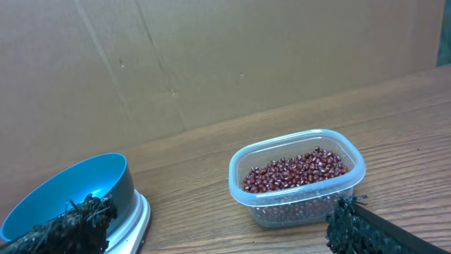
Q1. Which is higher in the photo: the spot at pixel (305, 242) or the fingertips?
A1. the fingertips

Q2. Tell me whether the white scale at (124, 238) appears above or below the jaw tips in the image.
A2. below

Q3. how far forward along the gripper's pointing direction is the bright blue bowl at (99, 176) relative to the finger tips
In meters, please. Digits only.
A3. 0.259

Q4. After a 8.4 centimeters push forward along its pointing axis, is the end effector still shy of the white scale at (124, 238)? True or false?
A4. true

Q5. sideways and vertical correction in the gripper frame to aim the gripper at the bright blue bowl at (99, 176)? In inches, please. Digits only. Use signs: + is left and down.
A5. 8.8, 7.1

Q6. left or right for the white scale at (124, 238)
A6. left

